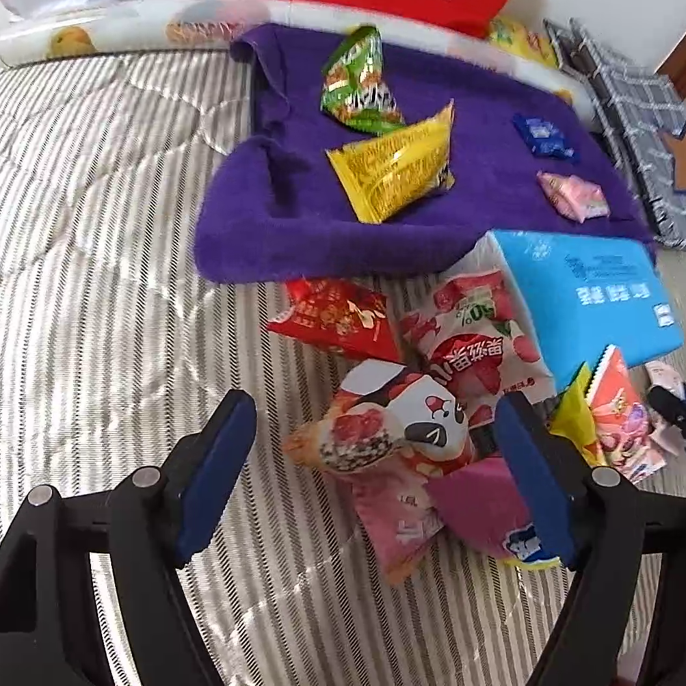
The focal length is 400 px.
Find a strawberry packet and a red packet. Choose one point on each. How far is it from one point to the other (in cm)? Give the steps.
Strawberry packet: pixel (474, 348), depth ≈ 17.2 cm
Red packet: pixel (334, 319), depth ≈ 16.4 cm
Difference across the image ≈ 6.2 cm
Depth difference = 17.2 − 16.4 = 0.8 cm
Straight-line distance = √(difference across the image² + depth difference²) = √(6.2² + 0.8²) = 6.3 cm
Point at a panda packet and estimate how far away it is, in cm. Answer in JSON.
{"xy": [396, 426], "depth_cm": 12.4}
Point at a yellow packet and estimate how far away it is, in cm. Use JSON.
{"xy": [399, 163], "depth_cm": 21.2}
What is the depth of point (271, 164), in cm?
20.1
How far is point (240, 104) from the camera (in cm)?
25.3
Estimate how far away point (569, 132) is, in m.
0.360
